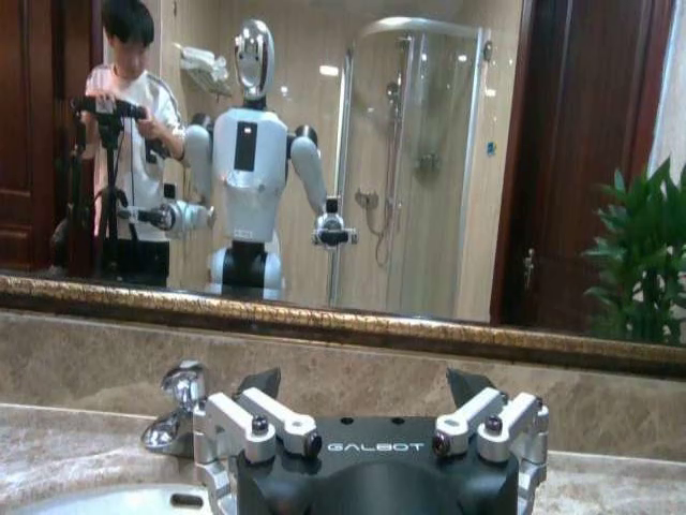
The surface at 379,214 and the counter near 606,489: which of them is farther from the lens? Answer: The surface at 379,214.
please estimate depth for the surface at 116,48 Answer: 1.4 metres.
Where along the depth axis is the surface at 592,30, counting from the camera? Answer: 1.4 metres.
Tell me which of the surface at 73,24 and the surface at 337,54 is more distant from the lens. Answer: The surface at 337,54.
